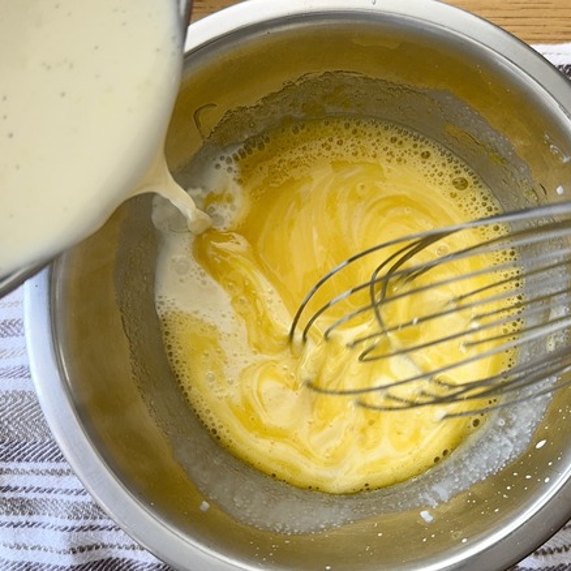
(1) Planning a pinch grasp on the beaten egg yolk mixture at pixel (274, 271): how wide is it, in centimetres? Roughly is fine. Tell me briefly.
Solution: About 13 cm, judging by the image.
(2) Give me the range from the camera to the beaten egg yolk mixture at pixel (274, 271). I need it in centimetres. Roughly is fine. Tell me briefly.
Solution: The depth is 45 cm.
